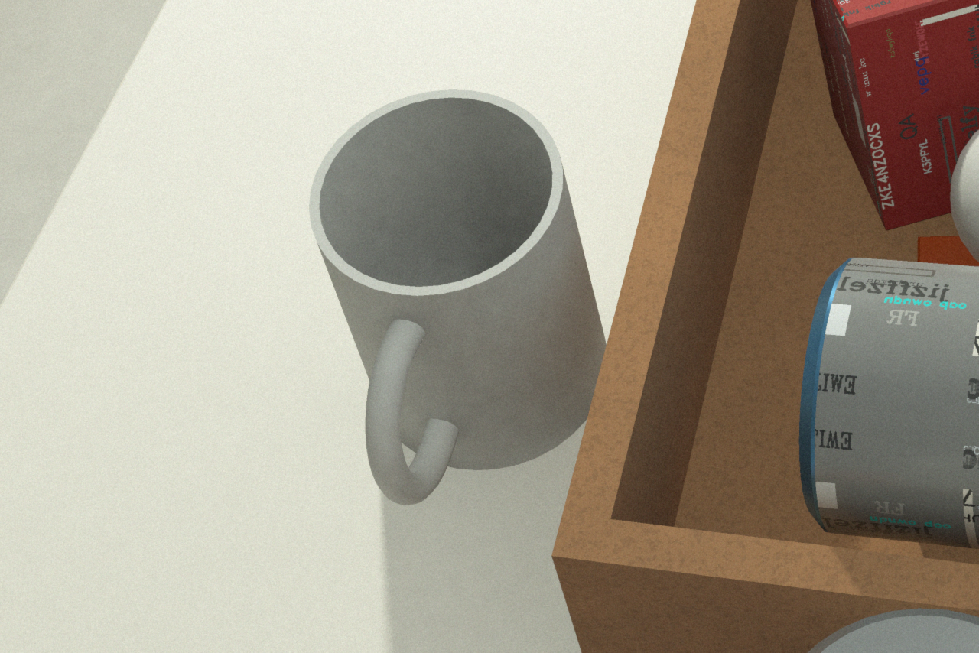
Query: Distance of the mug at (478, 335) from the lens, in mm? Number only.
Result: 756
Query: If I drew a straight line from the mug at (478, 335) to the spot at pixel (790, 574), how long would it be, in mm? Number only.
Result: 121
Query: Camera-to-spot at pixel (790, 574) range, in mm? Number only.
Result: 688
